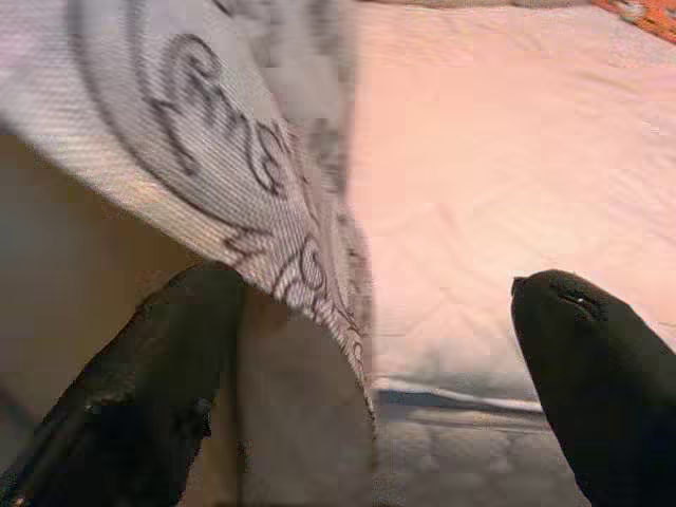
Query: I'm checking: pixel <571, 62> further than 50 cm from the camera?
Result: Yes.
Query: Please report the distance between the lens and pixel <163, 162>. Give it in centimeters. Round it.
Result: 9 cm.
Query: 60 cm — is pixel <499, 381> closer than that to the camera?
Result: Yes.
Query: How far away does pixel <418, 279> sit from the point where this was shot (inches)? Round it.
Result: 16 in.
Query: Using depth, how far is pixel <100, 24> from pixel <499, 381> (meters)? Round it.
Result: 0.38 m.
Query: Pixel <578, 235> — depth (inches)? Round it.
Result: 18 in.
